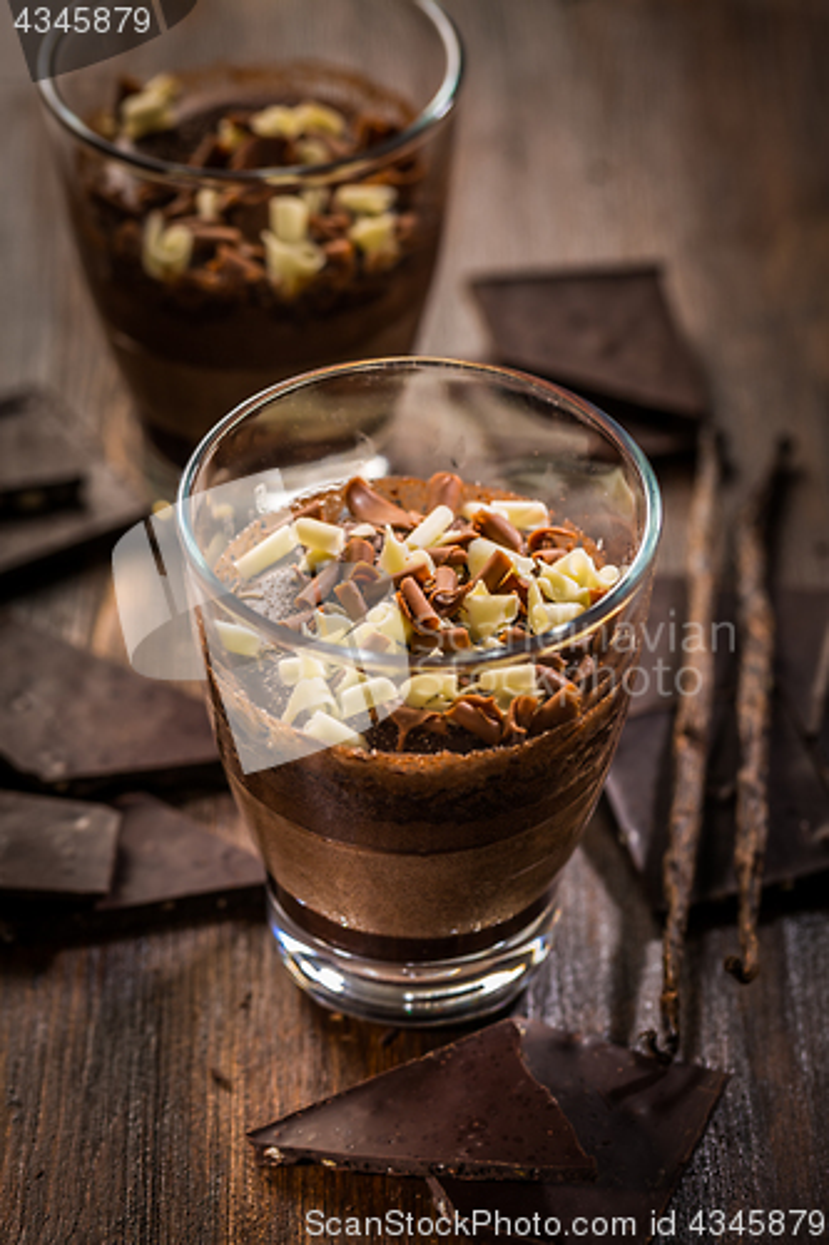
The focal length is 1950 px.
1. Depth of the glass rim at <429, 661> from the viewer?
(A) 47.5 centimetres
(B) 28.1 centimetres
B
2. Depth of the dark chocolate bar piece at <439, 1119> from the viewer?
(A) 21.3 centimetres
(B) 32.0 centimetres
B
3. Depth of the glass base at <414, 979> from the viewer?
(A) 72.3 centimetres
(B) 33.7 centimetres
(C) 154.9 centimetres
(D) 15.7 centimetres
B
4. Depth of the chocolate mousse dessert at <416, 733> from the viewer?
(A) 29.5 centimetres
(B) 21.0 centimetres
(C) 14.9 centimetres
A
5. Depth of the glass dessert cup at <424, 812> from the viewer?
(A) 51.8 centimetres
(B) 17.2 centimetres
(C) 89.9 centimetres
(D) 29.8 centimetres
D
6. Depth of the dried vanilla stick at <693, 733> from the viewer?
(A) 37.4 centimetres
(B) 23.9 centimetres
A
